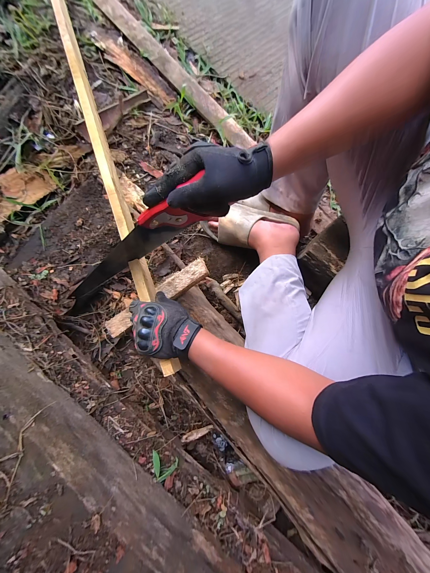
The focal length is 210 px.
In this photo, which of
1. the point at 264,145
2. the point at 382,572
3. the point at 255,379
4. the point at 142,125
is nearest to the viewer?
the point at 264,145

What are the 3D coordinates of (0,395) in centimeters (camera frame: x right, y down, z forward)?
(-36.9, 18.8, 36.3)

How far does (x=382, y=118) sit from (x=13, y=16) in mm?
1232

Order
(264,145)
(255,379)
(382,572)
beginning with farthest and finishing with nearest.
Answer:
(382,572), (255,379), (264,145)

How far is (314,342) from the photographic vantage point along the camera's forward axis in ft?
1.285

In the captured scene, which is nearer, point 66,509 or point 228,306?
point 66,509

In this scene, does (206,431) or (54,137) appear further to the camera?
(54,137)

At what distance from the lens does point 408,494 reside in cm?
18.4

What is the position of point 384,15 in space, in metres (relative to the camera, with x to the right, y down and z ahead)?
(0.223, -0.357, 0.278)

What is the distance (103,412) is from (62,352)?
0.174 m

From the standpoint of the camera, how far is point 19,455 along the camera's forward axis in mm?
342

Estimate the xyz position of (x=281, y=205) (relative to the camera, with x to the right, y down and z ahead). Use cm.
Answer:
(18.7, -22.9, 59.4)

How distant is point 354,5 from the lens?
278mm

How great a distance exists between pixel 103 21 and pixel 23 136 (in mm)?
524

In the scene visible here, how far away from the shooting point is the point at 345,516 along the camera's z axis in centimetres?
43.6

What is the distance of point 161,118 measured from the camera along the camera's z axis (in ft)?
2.418

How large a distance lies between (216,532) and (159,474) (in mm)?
167

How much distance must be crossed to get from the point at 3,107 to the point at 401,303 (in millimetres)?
1167

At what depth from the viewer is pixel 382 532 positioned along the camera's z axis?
42.2 cm

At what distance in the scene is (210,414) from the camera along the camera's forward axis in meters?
0.491

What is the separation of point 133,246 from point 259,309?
29.9cm

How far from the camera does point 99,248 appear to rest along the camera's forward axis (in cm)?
64.6

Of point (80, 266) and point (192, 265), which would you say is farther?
point (80, 266)
